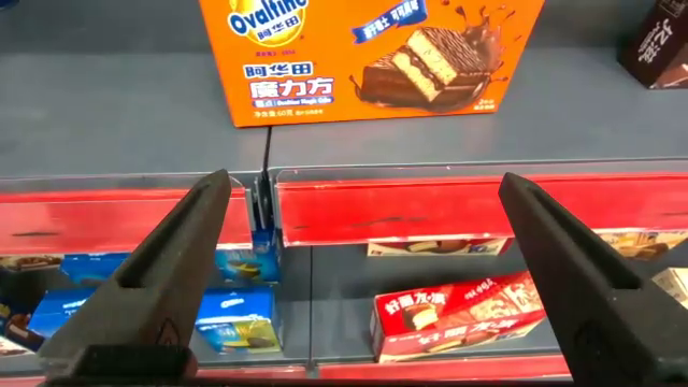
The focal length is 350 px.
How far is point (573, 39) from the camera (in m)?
0.307
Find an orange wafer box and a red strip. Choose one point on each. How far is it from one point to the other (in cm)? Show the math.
Orange wafer box: pixel (366, 59), depth ≈ 20.5 cm
Red strip: pixel (431, 204), depth ≈ 21.3 cm
Offset in the image plane ≈ 9.4 cm
Depth offset = 21.3 − 20.5 = 0.8 cm
Distance = √(offset in the image plane² + depth offset²) = √(9.4² + 0.8²) = 9.4 cm
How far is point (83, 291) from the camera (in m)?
0.449
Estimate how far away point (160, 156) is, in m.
0.218
